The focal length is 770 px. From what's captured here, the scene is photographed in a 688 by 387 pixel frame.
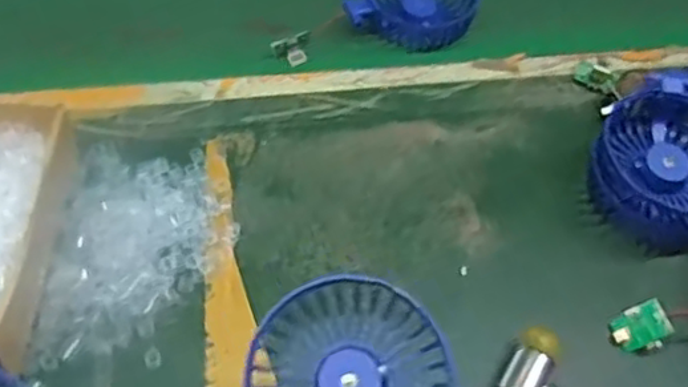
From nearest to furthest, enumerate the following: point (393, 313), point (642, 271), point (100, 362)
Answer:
point (393, 313) < point (100, 362) < point (642, 271)

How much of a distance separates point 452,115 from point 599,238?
127 millimetres

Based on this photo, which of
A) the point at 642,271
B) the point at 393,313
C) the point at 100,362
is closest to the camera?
the point at 393,313

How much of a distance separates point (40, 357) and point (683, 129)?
42.1cm

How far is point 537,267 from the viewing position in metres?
0.50

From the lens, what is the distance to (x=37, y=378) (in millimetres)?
426

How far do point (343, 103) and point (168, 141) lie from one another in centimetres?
12.7

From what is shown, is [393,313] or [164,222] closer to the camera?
[393,313]

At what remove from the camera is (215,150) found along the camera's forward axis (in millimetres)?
521

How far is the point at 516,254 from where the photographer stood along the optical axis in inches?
19.70

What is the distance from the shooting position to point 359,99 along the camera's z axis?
0.55 m

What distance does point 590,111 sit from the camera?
21.94 inches

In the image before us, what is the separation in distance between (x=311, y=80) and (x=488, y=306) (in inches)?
8.01

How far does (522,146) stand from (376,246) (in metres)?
0.13

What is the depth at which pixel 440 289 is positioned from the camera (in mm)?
475

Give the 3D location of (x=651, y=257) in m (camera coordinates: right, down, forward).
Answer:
(0.192, 0.038, 0.501)

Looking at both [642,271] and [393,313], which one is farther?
[642,271]

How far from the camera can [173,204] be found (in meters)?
0.48

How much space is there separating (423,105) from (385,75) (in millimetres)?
43

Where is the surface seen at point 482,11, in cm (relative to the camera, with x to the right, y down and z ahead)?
(12.6, -16.8, 70.4)

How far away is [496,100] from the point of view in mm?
558

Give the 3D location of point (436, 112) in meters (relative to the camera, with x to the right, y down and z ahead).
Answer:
(0.064, -0.059, 0.549)
